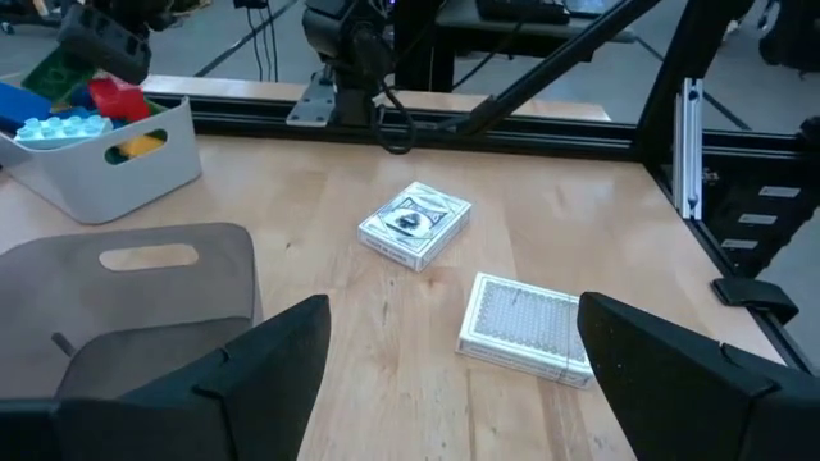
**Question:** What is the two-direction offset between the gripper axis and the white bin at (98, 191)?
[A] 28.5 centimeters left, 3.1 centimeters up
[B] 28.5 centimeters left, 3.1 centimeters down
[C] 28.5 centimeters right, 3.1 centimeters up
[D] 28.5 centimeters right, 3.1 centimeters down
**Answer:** B

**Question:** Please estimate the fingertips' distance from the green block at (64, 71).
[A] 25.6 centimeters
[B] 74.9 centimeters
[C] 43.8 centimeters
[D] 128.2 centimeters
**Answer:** C

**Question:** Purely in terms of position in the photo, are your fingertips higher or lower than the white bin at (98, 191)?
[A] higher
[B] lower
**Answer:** B

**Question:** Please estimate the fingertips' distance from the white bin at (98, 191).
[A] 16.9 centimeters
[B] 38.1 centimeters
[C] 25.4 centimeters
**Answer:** B

